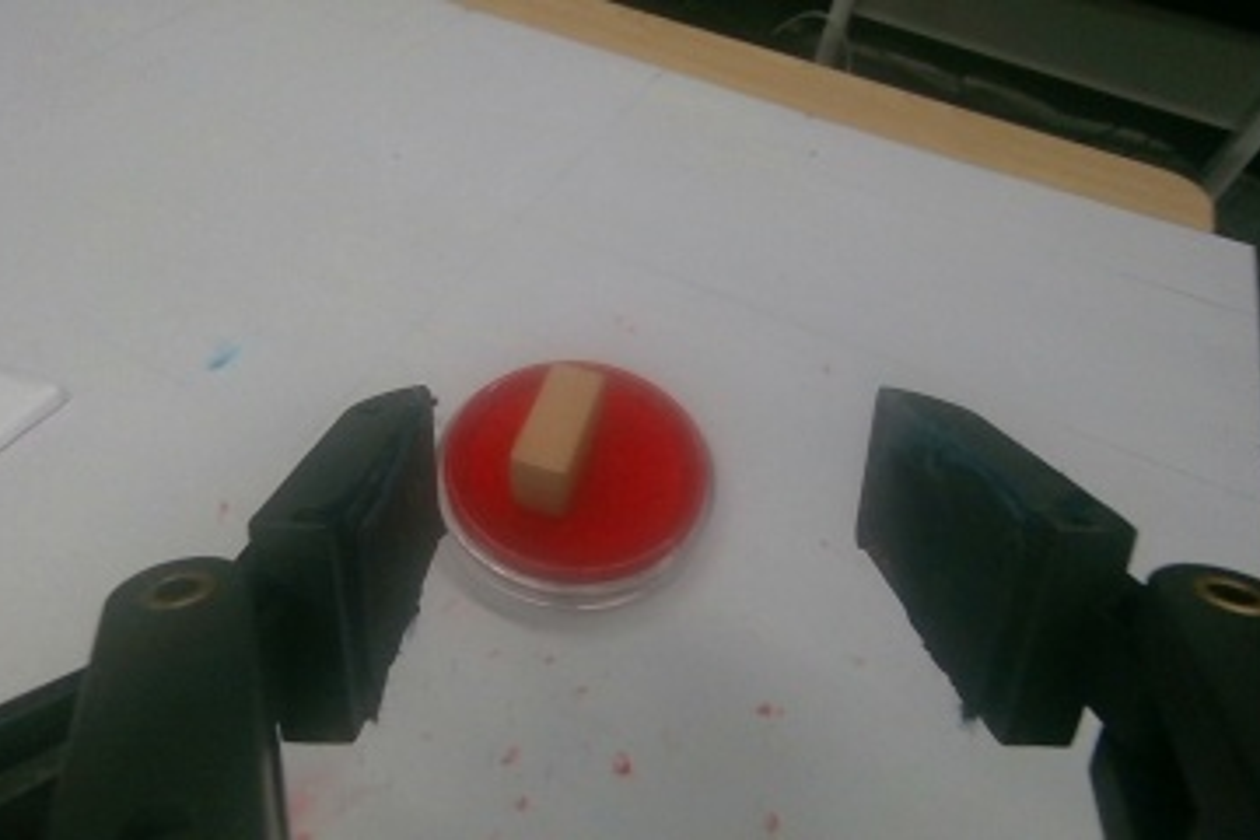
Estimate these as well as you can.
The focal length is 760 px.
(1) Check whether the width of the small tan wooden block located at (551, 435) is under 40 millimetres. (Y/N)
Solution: Y
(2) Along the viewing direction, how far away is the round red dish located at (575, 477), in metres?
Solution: 0.20 metres
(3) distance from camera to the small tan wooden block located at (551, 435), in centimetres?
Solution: 19 centimetres
